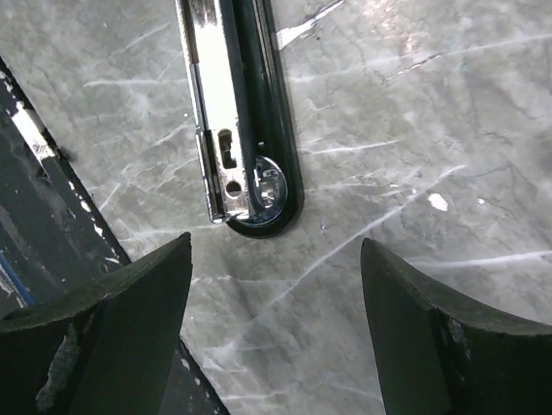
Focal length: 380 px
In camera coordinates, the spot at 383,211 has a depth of 15 centimeters.
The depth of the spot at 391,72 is 14 centimeters.
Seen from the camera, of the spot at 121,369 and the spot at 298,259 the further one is the spot at 298,259.
